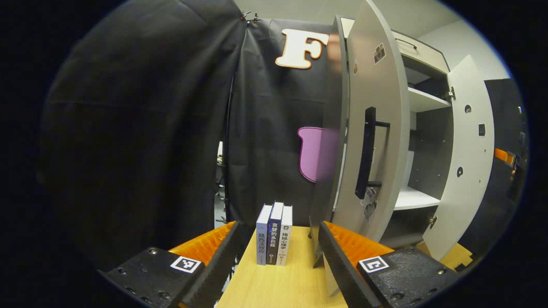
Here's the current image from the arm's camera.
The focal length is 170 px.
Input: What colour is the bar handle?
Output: Black
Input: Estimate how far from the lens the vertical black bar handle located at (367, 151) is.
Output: 174 millimetres
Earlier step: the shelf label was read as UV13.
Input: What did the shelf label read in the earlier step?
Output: The shelf label read UV13.
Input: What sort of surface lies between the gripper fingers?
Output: A light yellowish, wood-like surface
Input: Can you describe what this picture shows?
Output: Between two gripper fingers, a few thin book-like items stand upright near an open cabinet, with a dark cloth and a letter F behind them.
